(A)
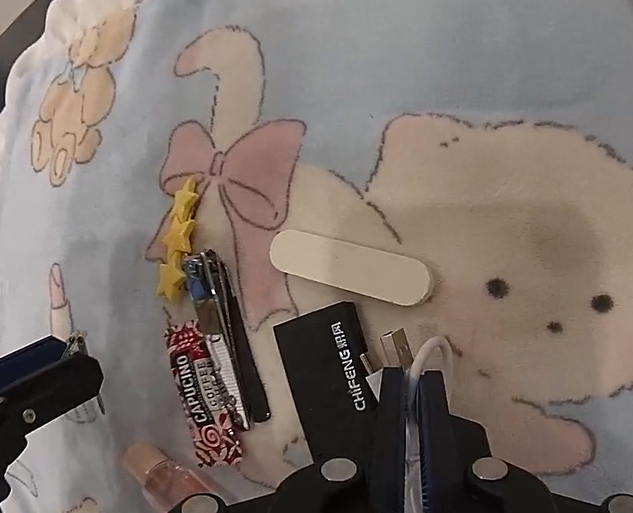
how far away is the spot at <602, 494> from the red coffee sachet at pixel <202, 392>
My estimate is 0.148 metres.
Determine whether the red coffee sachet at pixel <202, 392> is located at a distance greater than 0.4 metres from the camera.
no
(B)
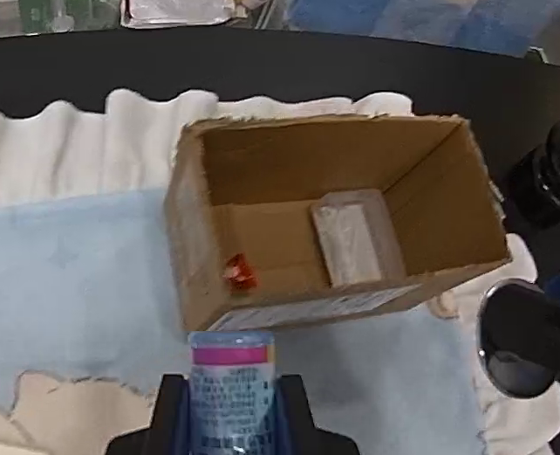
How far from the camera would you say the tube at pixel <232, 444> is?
About 0.098 metres.
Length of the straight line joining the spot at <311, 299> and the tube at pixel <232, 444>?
They're about 0.168 metres apart.
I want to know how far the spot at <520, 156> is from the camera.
0.523 metres or so.
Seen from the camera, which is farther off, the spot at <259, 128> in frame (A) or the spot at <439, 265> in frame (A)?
Farther: the spot at <259, 128> in frame (A)
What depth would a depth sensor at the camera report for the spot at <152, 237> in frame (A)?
Maybe 0.197 metres.
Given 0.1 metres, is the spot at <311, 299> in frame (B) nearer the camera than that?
no
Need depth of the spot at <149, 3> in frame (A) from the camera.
0.226 metres from the camera.
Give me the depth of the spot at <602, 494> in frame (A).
Somewhere near 0.102 metres.
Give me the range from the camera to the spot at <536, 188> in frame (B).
The camera is 0.468 metres from the spot at <536, 188> in frame (B).
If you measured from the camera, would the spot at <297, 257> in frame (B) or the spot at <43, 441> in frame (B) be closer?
Looks like the spot at <43, 441> in frame (B).
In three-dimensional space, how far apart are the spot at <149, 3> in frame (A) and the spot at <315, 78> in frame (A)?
Straight line: 0.147 metres.
